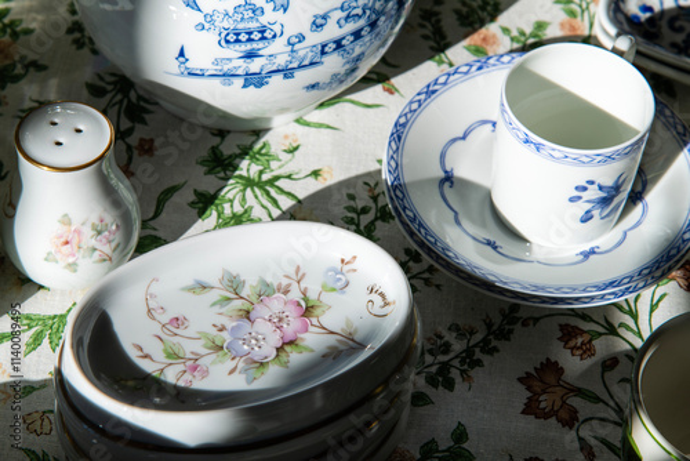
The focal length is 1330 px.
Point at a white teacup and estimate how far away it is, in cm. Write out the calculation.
Position in the image: (569, 142)
Edges: (544, 244), (592, 46)
Size in the image = √((592 − 544)² + (244 − 46)²) = 204 px
Actual size ≈ 8.3 cm
Distance from the camera = focal length × actual size / size in the image = 1330 × 8.3 / 204 = 54.1 cm
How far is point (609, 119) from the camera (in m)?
0.558
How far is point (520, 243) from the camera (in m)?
0.544
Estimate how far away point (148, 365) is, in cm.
47.0
